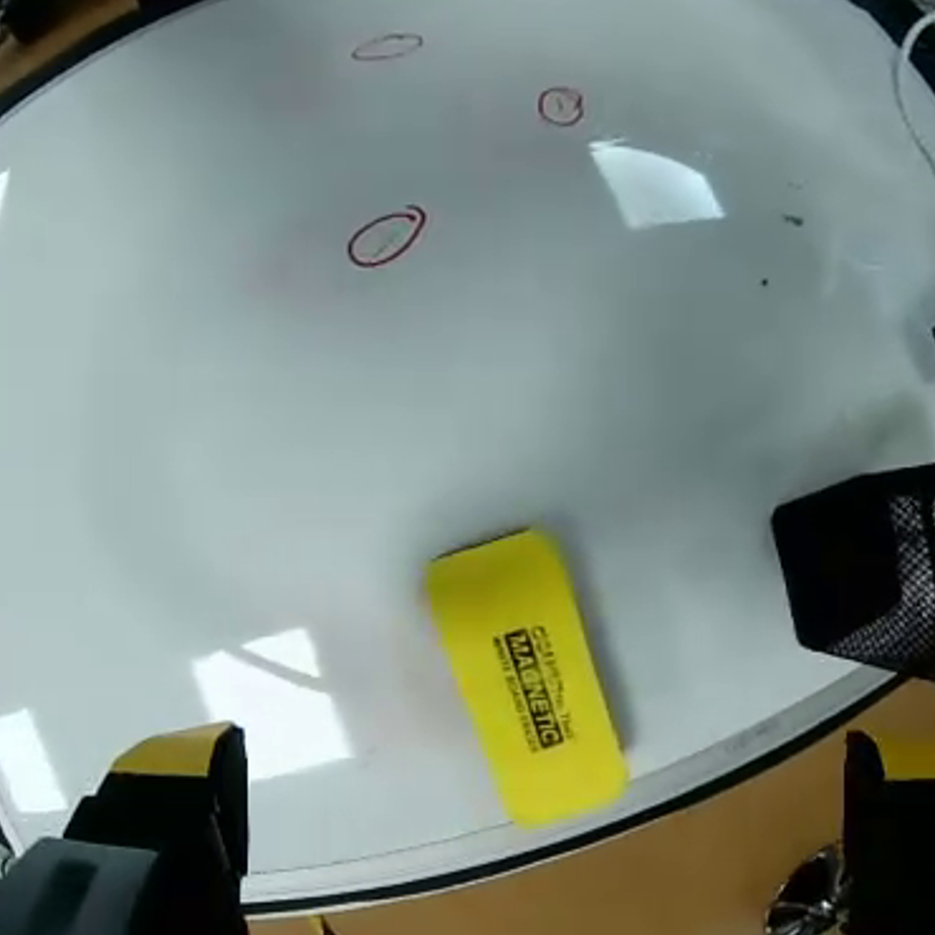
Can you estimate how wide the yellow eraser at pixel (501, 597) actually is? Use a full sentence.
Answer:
The width across the yellow eraser at pixel (501, 597) works out to 4.7 cm.
